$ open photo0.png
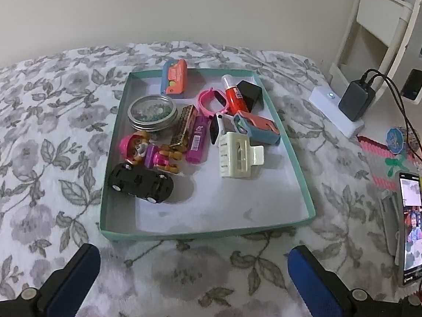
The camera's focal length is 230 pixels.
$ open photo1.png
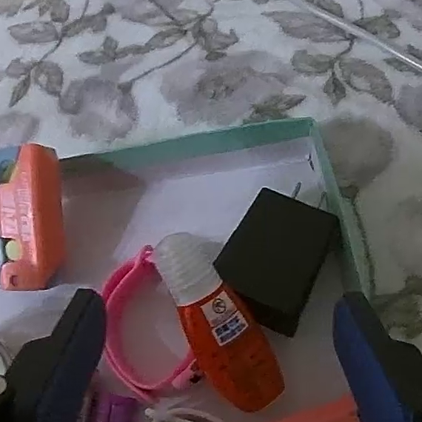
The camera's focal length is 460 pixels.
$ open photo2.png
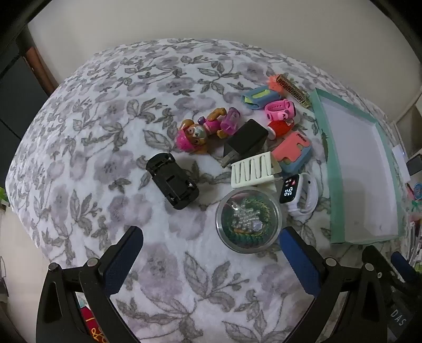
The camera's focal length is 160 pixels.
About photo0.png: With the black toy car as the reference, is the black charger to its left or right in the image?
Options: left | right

right

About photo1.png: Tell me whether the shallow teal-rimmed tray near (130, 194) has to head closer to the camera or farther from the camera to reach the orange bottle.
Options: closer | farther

closer

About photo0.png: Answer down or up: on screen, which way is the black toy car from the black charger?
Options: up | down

down

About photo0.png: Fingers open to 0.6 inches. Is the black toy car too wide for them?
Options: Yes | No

Yes

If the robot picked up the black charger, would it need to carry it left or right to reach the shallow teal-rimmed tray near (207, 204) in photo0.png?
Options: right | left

left

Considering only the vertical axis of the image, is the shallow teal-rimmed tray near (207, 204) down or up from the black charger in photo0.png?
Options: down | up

down

